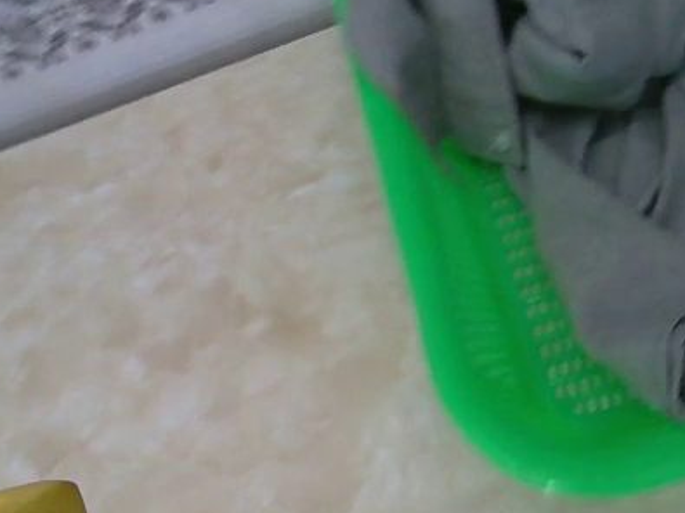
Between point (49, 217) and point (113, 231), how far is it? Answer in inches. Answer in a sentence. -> The straight-line distance between point (113, 231) and point (49, 217) is 2 inches.
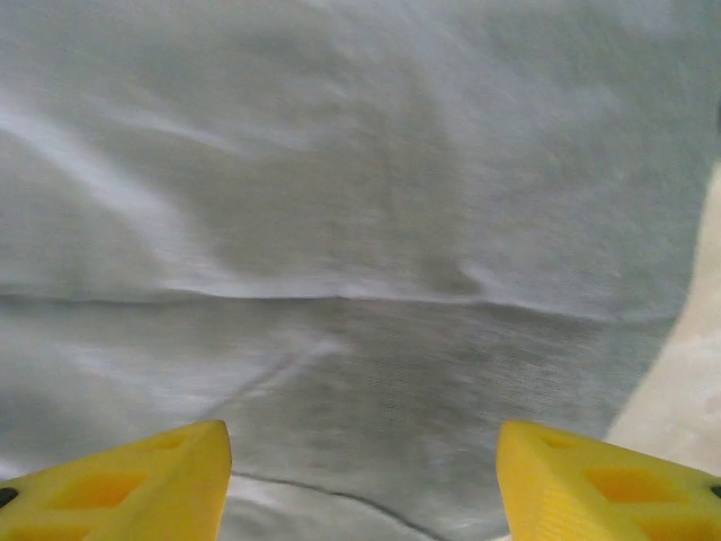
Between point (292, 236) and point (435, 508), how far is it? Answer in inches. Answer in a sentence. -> The straight-line distance between point (435, 508) and point (292, 236) is 4 inches.
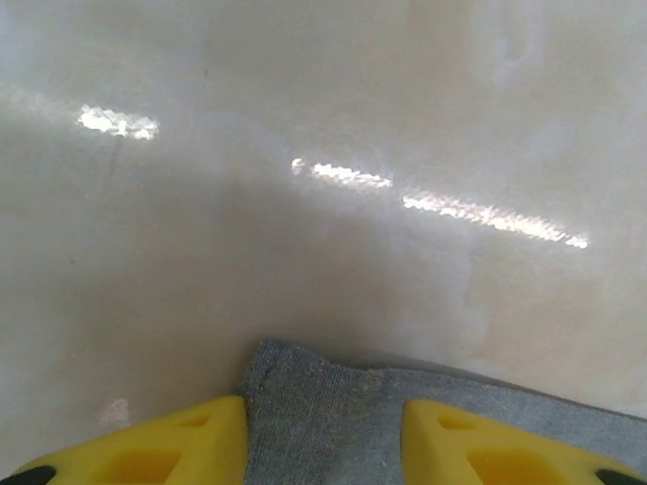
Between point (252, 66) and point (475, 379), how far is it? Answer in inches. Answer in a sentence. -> The straight-line distance between point (475, 379) and point (252, 66) is 3 inches.
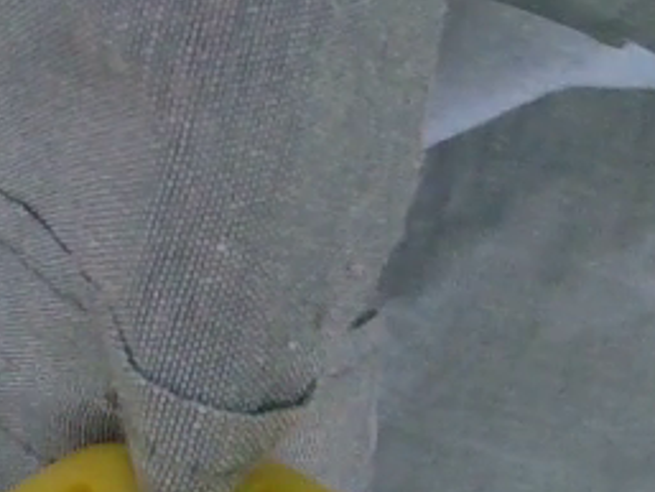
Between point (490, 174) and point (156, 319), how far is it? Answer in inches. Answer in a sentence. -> The straight-line distance between point (156, 319) and point (490, 174) is 6 inches.
